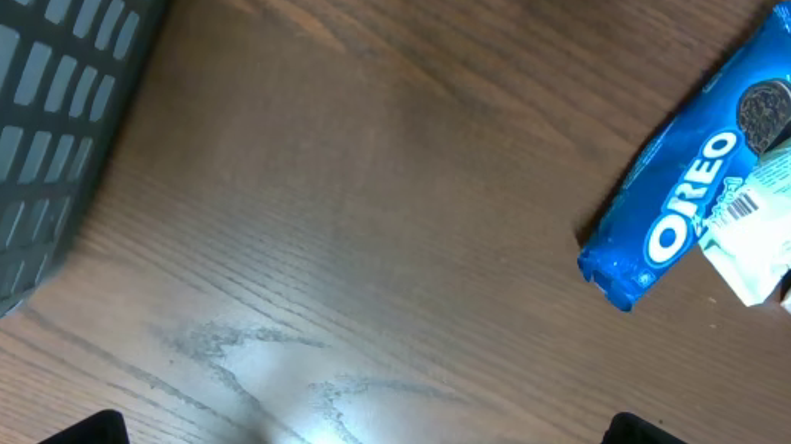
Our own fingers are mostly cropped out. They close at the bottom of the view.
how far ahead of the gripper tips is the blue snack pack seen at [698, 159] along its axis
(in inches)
~8.7 inches.

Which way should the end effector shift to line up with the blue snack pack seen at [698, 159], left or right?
Right.

